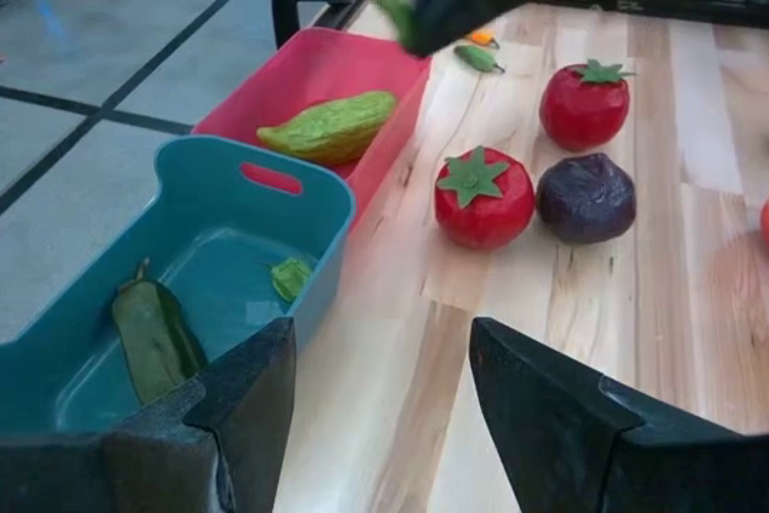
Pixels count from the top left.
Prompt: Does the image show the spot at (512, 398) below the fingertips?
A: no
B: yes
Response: B: yes

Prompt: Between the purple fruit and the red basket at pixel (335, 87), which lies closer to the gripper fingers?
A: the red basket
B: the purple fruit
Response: B: the purple fruit

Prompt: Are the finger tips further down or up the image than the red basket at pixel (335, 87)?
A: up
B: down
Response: B: down

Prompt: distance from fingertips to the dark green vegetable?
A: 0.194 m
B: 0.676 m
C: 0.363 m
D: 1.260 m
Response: A: 0.194 m

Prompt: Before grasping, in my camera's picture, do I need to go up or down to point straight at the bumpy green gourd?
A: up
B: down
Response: A: up

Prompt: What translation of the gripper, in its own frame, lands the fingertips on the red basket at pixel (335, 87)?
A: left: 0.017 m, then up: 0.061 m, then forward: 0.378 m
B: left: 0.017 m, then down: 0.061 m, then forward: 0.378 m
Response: A: left: 0.017 m, then up: 0.061 m, then forward: 0.378 m

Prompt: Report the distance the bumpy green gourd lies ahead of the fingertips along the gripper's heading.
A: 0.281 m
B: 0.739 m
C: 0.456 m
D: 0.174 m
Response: A: 0.281 m

